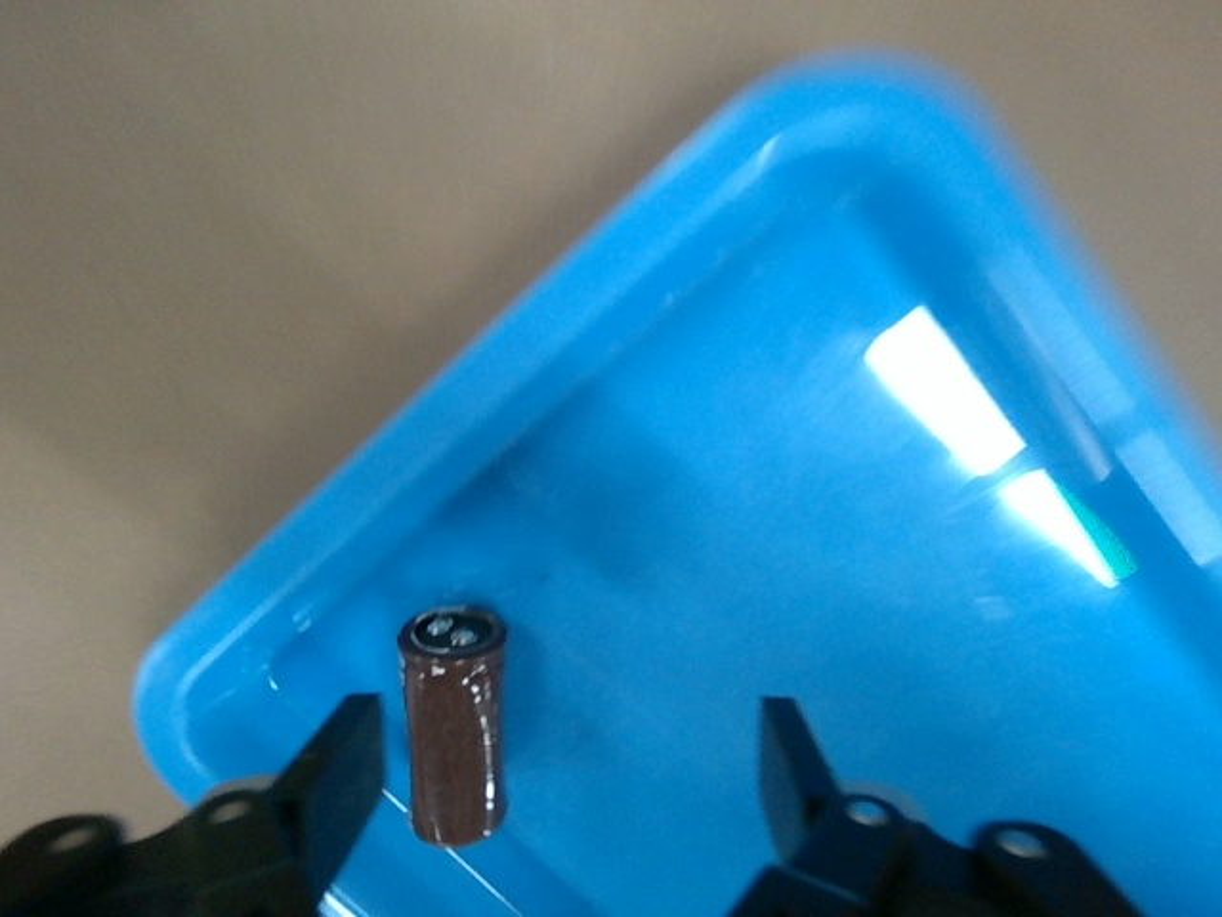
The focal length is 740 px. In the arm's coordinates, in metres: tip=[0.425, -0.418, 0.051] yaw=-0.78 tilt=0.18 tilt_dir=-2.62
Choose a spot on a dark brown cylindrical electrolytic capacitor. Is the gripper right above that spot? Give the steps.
Dark brown cylindrical electrolytic capacitor: at (451, 648)
Where the gripper would land: (589, 638)
Error right in the image: about -0.035 m
Error up in the image: about 0.007 m
Image right, in the arm's axes = (cos(yaw), sin(yaw)) = (cos(-0.78), sin(-0.78)) = (0.711, -0.703)
Image up, in the arm's axes = (-sin(yaw), cos(yaw)) = (0.703, 0.711)
Move = error right * image right + error up * image up = -0.035 * (0.711, -0.703) + 0.007 * (0.703, 0.711) = (-0.020, 0.030) m
Target = tip + move = (0.425, -0.418) + (-0.020, 0.030) = (0.405, -0.388) m
Length of the move = sqrt((-0.020)^2 + 0.030^2) = 0.036 m
Lined up (within 0.02 m)? 0.036 >= 0.02, so no
